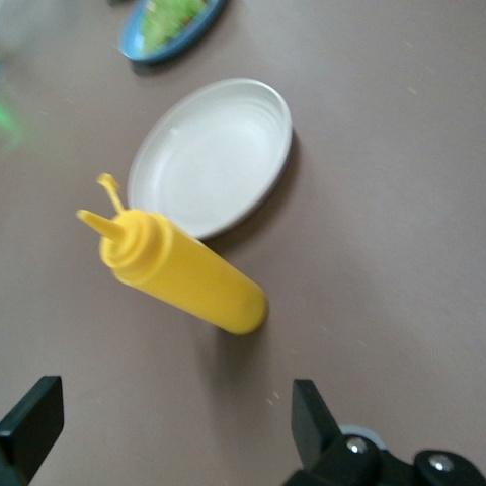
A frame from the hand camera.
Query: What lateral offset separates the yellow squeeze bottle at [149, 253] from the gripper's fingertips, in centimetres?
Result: left by 2.1
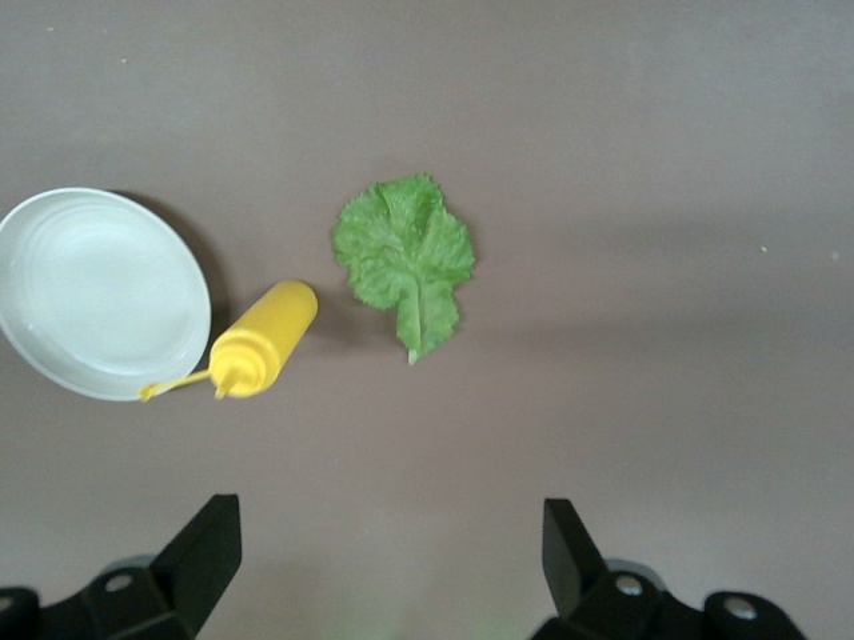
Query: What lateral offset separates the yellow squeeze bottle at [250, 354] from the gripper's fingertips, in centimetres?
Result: left by 10.6
